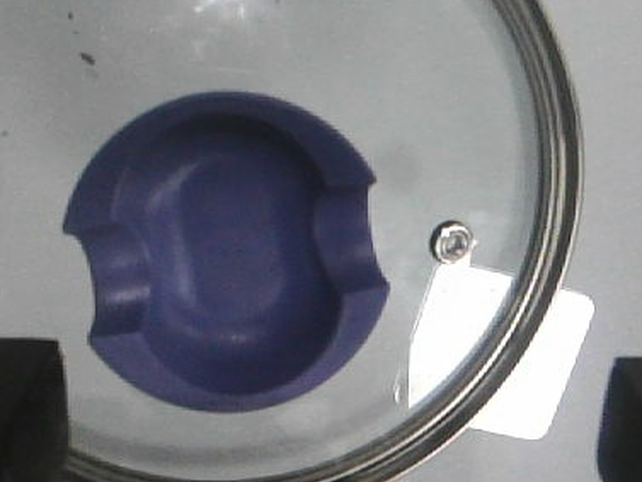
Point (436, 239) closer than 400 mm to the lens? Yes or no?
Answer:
yes
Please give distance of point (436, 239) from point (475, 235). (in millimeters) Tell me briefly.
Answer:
That's roughly 11 mm.
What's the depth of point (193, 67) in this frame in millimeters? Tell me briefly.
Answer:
203 mm, roughly.
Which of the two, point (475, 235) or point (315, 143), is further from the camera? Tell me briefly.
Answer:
The more distant is point (475, 235).
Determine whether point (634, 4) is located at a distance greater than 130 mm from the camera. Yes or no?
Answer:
yes
